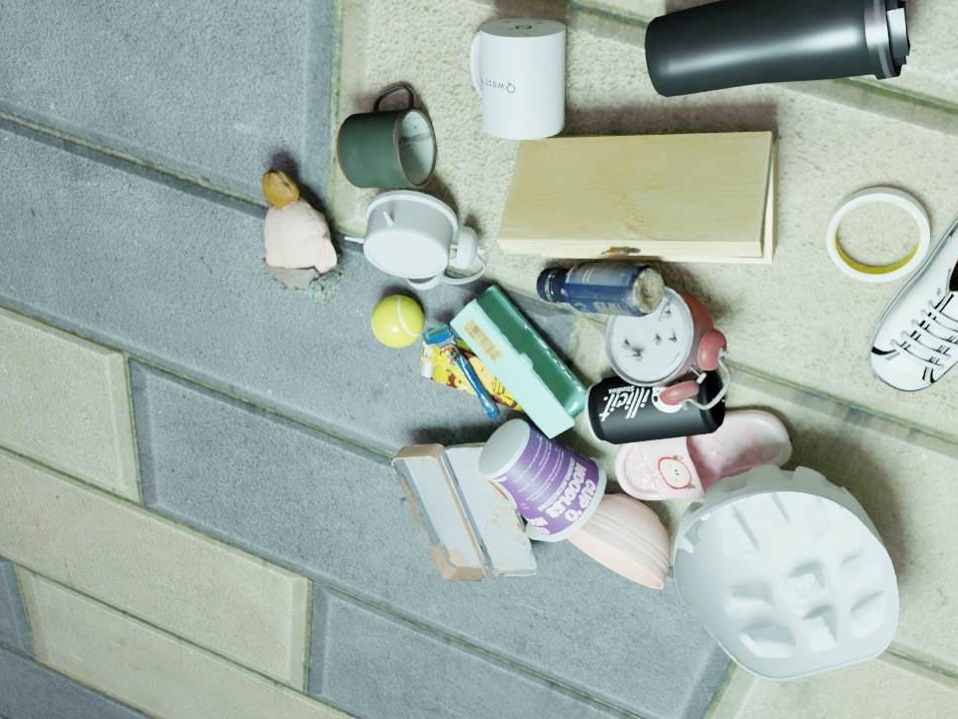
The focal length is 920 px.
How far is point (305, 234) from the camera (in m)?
1.07
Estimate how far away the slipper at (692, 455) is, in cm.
108.7
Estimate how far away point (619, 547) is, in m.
1.12
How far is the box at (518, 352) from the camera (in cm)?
107.2
